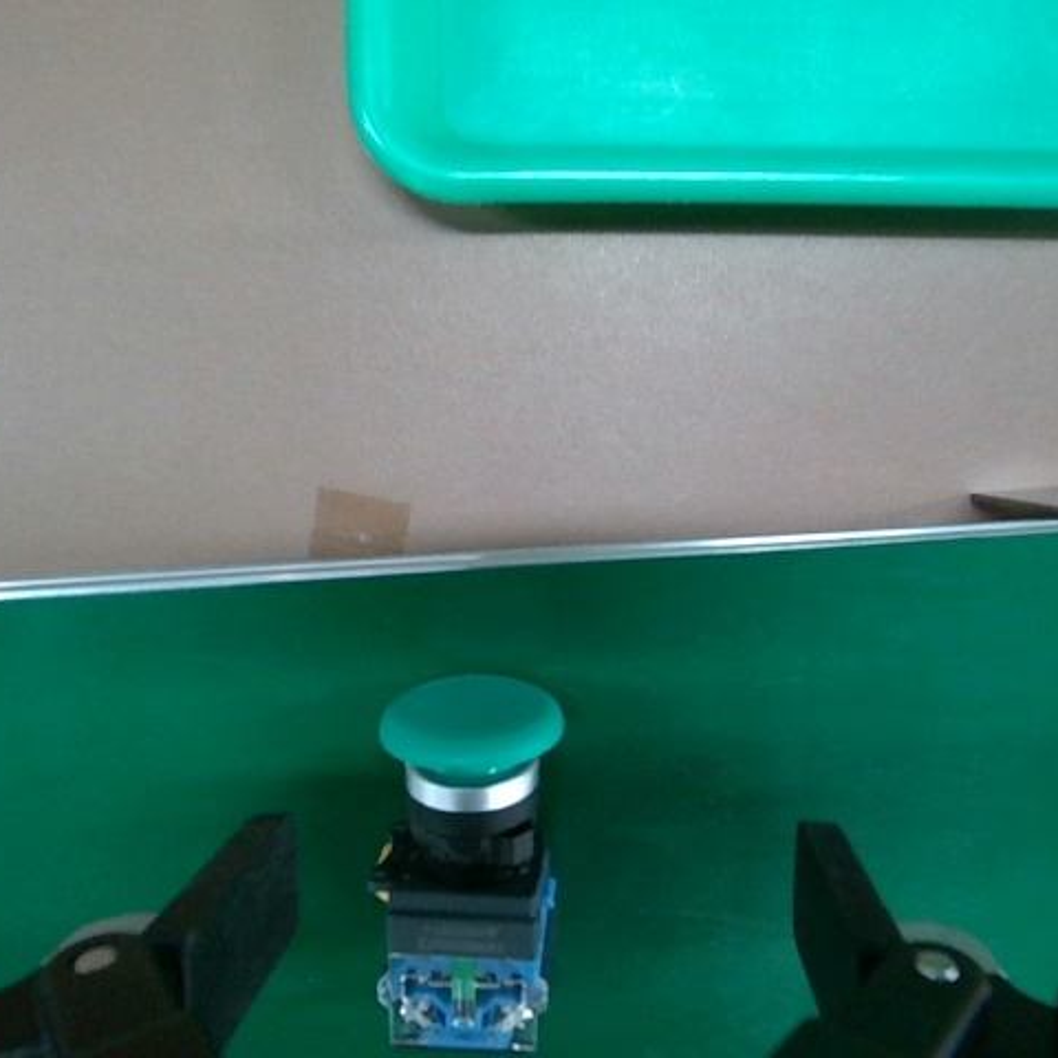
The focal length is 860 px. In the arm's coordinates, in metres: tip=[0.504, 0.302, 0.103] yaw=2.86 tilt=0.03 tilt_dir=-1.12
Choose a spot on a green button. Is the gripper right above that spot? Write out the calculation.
Green button: pixel (463, 728)
Spot straight below the gripper: (565, 767)
Offset right in the image ~ -0.020 m
Offset up in the image ~ 0.017 m
Image right, in the arm's axes = (cos(yaw), sin(yaw)) = (cos(2.86), sin(2.86)) = (-0.961, 0.278)
Image up, in the arm's axes = (-sin(yaw), cos(yaw)) = (-0.278, -0.961)
Move = offset right * image right + offset up * image up = -0.020 * (-0.961, 0.278) + 0.017 * (-0.278, -0.961) = (0.014, -0.022) m
Goal = tip + move = (0.504, 0.302) + (0.014, -0.022) = (0.518, 0.280) m
Distance to move = sqrt(0.014**2 + (-0.022)**2) = 0.026 m
Lined up (within 0.02 m)? 0.026 >= 0.02, so no
